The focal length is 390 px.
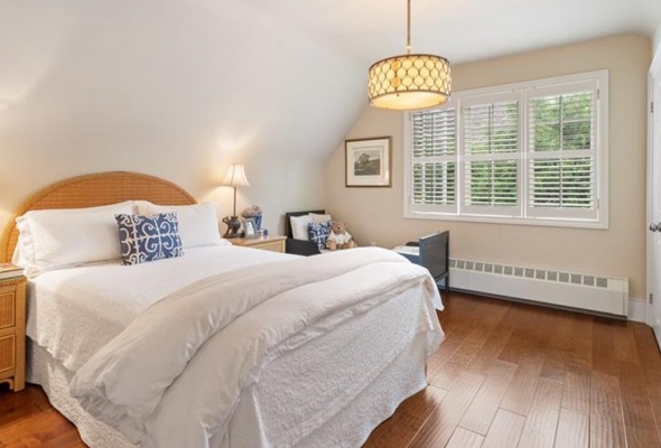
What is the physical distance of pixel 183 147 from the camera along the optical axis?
3.49 m

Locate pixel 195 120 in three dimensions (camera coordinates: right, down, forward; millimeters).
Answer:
(-1222, -937, 3356)

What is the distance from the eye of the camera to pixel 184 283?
204cm

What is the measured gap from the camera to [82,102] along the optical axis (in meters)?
2.56

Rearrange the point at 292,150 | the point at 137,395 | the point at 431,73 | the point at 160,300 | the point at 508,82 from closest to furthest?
the point at 137,395 → the point at 160,300 → the point at 431,73 → the point at 508,82 → the point at 292,150

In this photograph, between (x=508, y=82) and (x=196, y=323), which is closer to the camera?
(x=196, y=323)

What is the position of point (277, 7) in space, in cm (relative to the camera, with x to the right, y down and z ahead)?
(-38, -154, 262)

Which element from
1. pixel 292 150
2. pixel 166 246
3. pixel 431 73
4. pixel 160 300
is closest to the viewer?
pixel 160 300

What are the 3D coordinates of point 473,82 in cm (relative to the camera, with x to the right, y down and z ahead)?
(150, -151, 411)

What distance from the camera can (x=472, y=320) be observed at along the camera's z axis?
356cm

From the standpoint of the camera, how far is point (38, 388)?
7.47 feet

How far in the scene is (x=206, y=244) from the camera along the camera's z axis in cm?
316

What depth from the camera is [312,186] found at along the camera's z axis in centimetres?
515

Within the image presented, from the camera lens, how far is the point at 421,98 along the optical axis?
2210 mm

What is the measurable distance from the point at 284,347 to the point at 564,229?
3415mm

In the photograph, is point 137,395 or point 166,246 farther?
point 166,246

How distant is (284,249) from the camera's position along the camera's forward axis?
408 cm

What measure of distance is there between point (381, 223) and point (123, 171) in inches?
117

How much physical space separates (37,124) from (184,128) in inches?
44.4

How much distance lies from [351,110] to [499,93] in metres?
1.63

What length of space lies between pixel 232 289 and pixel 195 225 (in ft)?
5.79

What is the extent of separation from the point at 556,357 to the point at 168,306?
264 centimetres
